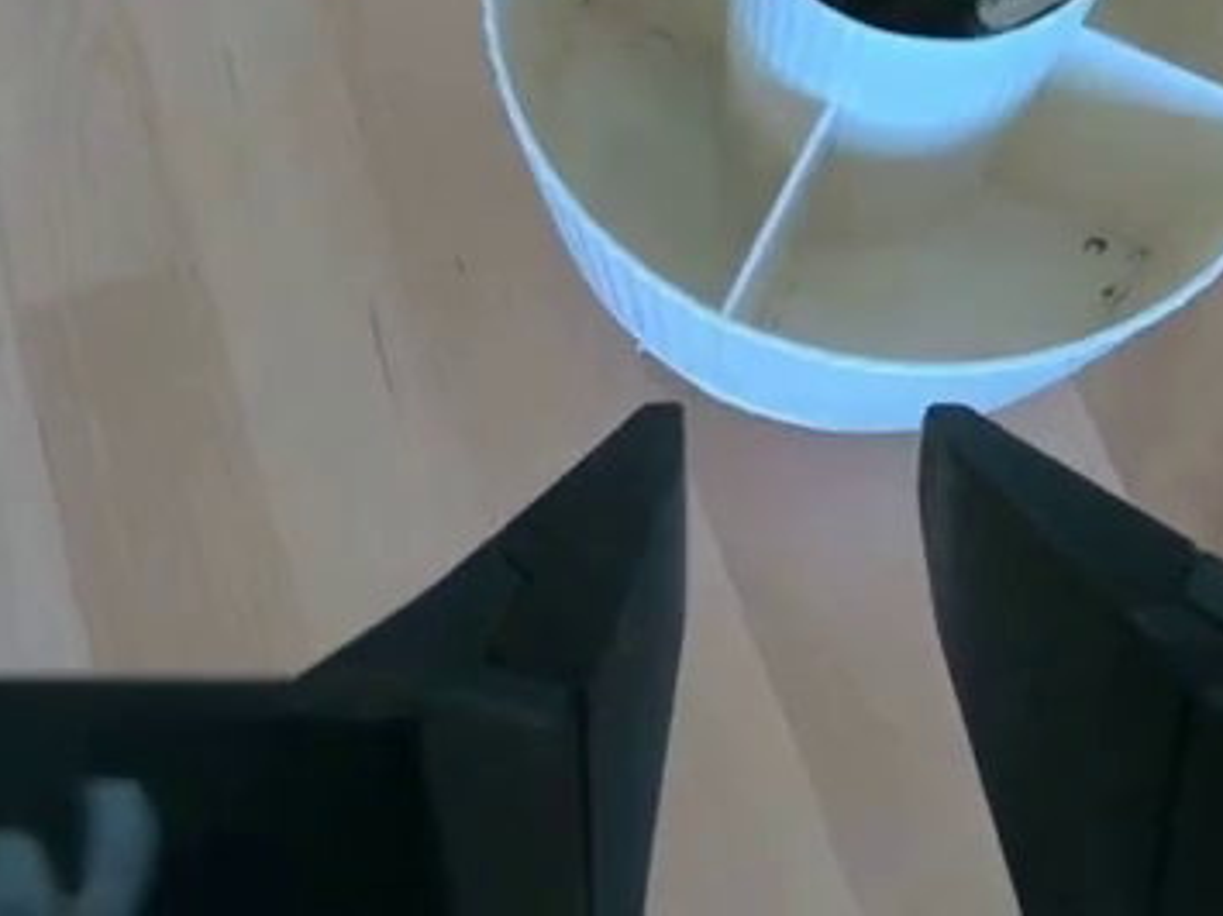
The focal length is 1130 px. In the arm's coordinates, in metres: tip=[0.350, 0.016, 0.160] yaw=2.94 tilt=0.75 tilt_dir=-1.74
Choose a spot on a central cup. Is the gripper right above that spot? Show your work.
Central cup: at (880, 5)
Spot straight below the gripper: (760, 647)
Offset right in the picture ≈ 0.022 m
Offset up in the picture ≈ 0.098 m
Picture right, in the arm's axes = (cos(yaw), sin(yaw)) = (cos(2.94), sin(2.94)) = (-0.980, 0.200)
Picture up, in the arm's axes = (-sin(yaw), cos(yaw)) = (-0.200, -0.980)
Move = offset right * picture right + offset up * picture up = 0.022 * (-0.980, 0.200) + 0.098 * (-0.200, -0.980) = (-0.041, -0.092) m
Target = tip + move = (0.350, 0.016) + (-0.041, -0.092) = (0.309, -0.076) m
Distance to move = sqrt((-0.041)^2 + (-0.092)^2) = 0.101 m
Lined up (within 0.02 m)? 0.101 >= 0.02, so no
